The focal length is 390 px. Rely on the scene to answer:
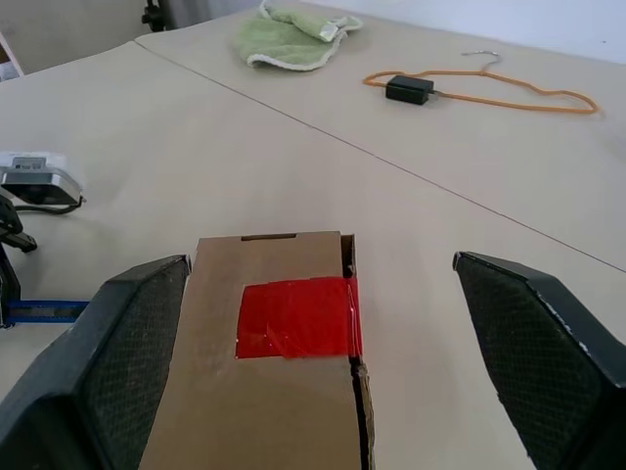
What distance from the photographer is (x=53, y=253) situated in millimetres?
326

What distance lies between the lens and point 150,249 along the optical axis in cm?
32.0

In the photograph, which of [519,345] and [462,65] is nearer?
[519,345]

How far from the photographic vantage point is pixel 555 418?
6.5 centimetres

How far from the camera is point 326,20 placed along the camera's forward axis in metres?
0.641

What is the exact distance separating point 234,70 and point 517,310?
0.614m

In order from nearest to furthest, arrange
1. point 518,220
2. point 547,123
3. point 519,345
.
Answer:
1. point 519,345
2. point 518,220
3. point 547,123

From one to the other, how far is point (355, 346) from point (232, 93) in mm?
455

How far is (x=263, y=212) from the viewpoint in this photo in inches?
13.52

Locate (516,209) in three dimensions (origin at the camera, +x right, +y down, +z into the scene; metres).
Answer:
(0.173, -0.021, 0.319)

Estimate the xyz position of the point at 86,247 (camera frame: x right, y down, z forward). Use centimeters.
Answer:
(-18.8, 1.1, 32.8)

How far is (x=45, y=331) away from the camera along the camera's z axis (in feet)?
0.874

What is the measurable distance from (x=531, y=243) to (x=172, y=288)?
11.09 inches

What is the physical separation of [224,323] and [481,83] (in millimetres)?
469

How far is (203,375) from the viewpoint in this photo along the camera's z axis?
0.172m

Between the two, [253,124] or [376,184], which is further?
[253,124]

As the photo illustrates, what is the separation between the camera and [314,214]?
337mm

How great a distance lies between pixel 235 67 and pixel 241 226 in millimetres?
383

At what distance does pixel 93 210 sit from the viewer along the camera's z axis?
36.5 centimetres

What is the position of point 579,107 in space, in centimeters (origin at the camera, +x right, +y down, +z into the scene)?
(30.6, -14.3, 43.2)

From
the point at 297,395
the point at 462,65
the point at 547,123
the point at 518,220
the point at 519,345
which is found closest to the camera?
the point at 519,345

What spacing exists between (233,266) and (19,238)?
8.22 inches

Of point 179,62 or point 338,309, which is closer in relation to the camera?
point 338,309
